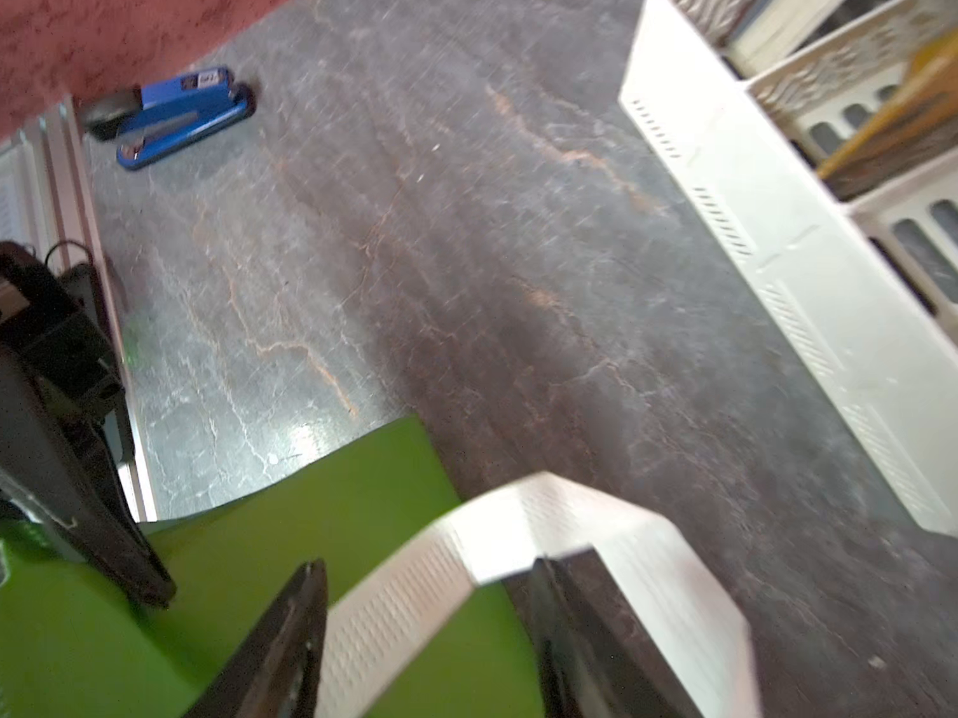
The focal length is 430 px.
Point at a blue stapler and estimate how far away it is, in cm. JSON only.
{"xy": [157, 117], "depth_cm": 40.7}
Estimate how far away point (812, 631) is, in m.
0.249
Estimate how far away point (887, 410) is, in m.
0.231
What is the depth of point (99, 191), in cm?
45.5
